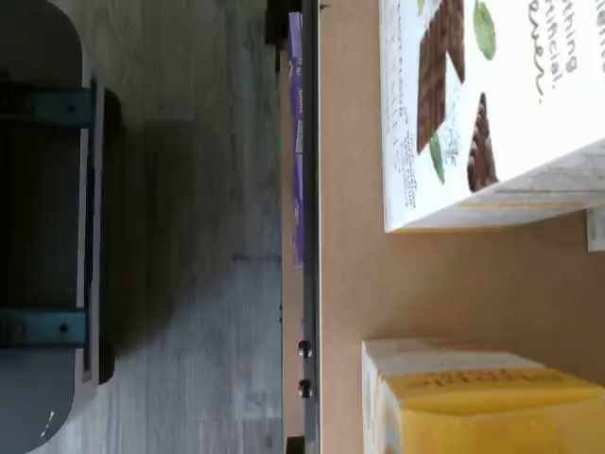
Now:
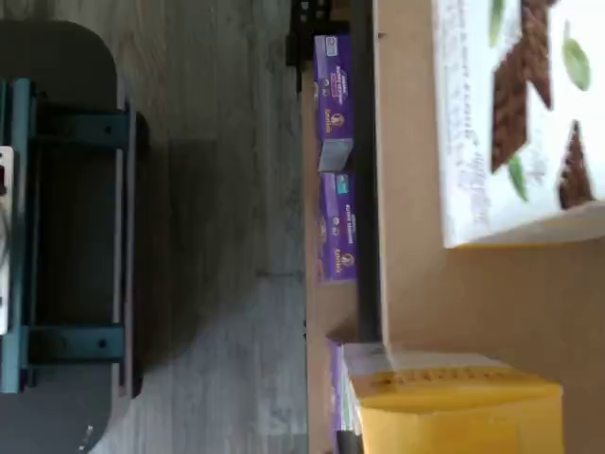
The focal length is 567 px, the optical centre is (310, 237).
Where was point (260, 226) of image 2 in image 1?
[237, 209]
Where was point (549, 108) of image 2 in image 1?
[462, 80]
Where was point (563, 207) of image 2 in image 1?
[472, 189]
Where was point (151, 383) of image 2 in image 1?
[124, 367]
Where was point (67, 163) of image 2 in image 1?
[29, 141]
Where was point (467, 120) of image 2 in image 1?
[400, 96]
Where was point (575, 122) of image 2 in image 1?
[482, 95]
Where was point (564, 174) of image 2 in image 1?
[473, 152]
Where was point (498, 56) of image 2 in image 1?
[424, 25]
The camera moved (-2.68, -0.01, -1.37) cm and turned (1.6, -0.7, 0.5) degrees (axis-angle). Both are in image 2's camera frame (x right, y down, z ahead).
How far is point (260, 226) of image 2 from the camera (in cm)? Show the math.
Same point in image 1: (237, 209)
Lens distortion: small
With the camera's turn undone = (237, 209) rotated by (-1.6, 0.7, -0.5) degrees = (244, 225)
Shift in x = 244 - 260 = -16 px
Pixels from centre = 244 - 310 = -66 px
Depth = (focal length * move right - pixels from centre * move ahead) / shift = (567 * (-2.68) - (-66) * (-1.37)) / (-16) = (-1519.56 - 90.42) / (-16) = -1609.98 / (-16) = 100.6 cm
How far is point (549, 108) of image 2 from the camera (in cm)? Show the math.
Same point in image 1: (462, 80)
Lens distortion: small
With the camera's turn undone = (462, 80) rotated by (-1.6, 0.7, -0.5) degrees = (467, 95)
Shift in x = 467 - 549 = -82 px
Pixels from centre = 467 - 310 = 157 px
Depth = (focal length * move right - pixels from centre * move ahead) / shift = (567 * (-2.68) - 157 * (-1.37)) / (-82) = (-1519.56 - (-215.09)) / (-82) = -1304.47 / (-82) = 15.9 cm
